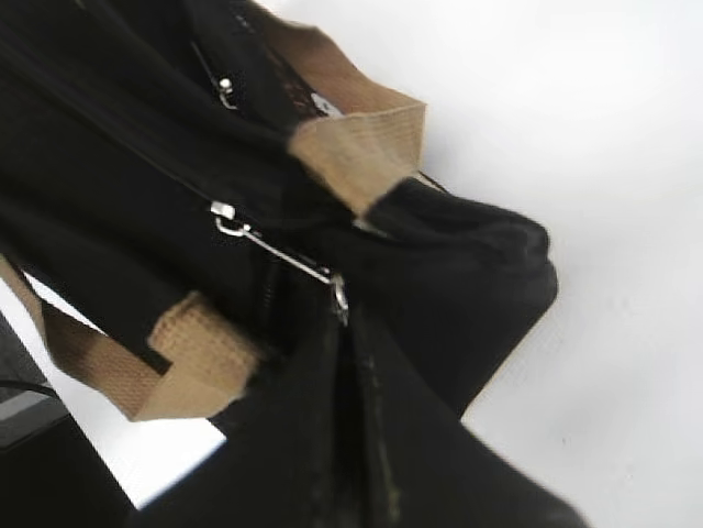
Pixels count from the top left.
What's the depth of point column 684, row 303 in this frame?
approximately 272 millimetres
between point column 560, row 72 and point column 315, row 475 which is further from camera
point column 560, row 72
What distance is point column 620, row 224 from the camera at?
approximately 289 millimetres
